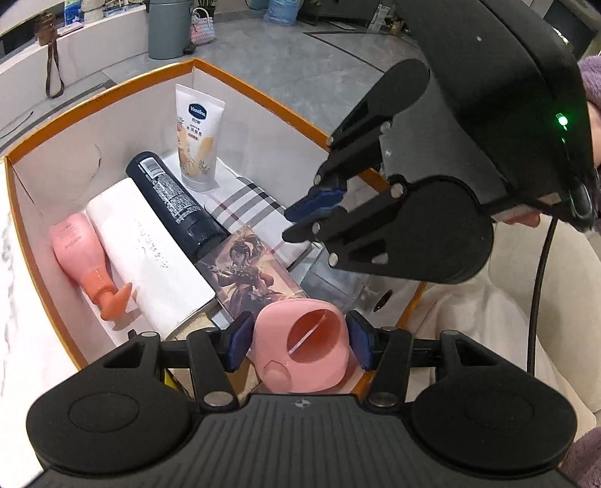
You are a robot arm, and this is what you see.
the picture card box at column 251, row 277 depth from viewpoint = 0.221 metres
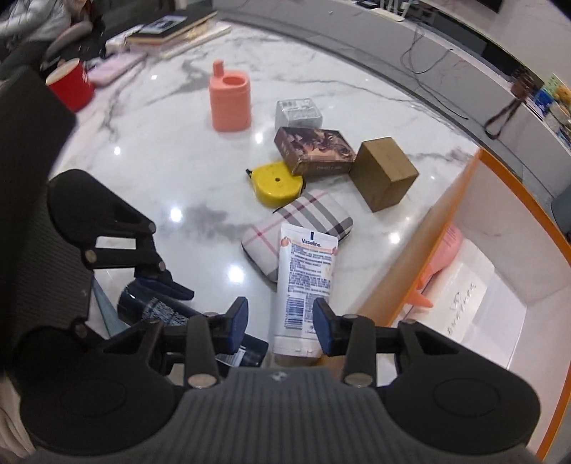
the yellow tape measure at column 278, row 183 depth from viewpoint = 0.280 metres
